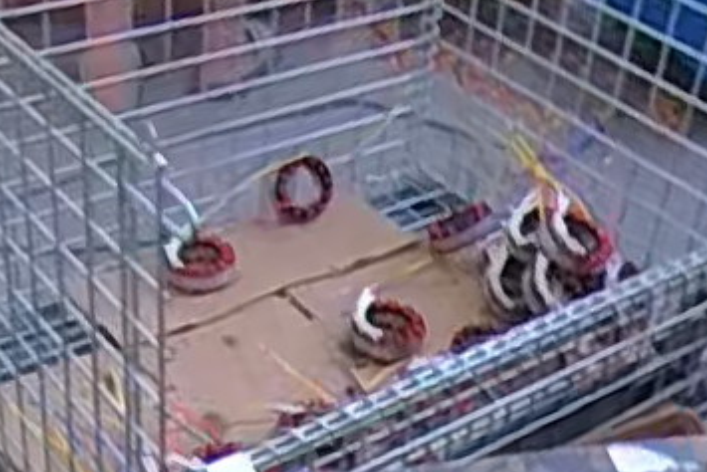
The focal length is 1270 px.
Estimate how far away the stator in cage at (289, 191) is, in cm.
168.7
